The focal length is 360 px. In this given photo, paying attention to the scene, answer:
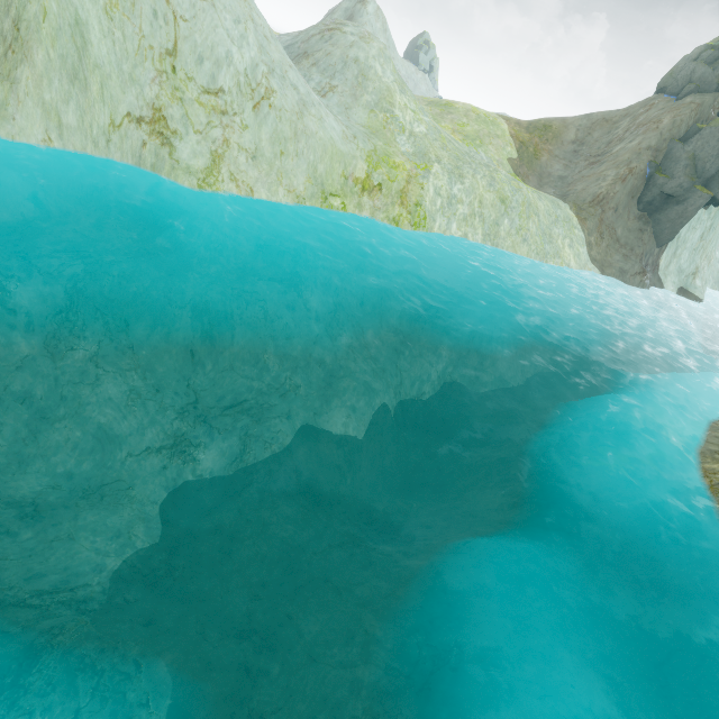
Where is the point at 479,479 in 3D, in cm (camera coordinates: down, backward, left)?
(590, -1772, -590)

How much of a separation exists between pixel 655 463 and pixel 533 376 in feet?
43.3

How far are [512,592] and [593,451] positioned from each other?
28.1 ft

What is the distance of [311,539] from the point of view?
43.5ft

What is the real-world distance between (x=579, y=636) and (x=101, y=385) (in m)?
16.3

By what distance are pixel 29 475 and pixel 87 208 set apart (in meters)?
11.0

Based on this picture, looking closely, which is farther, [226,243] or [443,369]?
[443,369]

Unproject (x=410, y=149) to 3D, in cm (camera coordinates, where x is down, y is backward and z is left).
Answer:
(-1398, -2398, -341)

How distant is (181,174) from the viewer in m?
15.8

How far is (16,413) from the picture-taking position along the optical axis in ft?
39.8

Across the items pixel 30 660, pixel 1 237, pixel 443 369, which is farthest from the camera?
pixel 443 369

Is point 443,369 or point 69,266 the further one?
point 443,369

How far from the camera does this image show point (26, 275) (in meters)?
12.5

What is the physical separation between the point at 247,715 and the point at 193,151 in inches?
779

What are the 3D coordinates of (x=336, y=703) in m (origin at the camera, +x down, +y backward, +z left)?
(8.31, -8.67, 0.56)

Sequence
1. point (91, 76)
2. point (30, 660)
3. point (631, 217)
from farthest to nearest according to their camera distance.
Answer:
point (631, 217) → point (91, 76) → point (30, 660)

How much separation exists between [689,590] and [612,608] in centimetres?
236

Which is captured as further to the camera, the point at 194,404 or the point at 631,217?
the point at 631,217

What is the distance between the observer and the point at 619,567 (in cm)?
1098

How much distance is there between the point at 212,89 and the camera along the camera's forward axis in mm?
16406

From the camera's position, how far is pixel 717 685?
24.8 feet

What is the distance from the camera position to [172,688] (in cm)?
739

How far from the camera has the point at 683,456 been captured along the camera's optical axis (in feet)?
45.0
